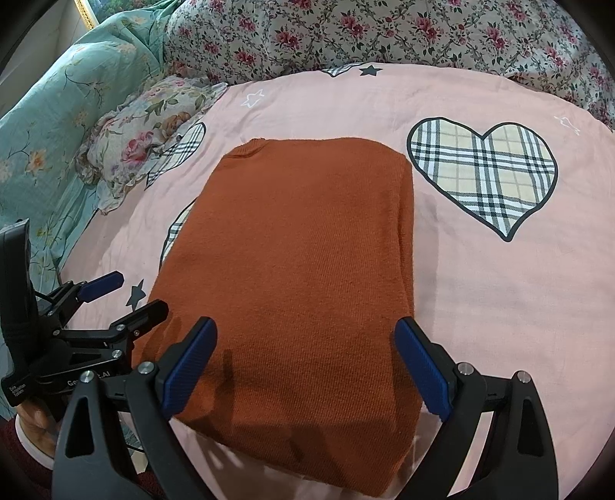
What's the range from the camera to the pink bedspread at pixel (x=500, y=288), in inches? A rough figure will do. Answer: 6 in
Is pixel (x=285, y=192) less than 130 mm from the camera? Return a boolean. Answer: false
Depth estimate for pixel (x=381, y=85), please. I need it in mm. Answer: 340 mm
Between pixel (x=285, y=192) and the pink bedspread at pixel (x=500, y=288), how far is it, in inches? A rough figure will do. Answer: 8 in
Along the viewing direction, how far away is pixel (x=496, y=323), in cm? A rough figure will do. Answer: 14 cm
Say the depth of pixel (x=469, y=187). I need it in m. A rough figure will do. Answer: 0.22 m
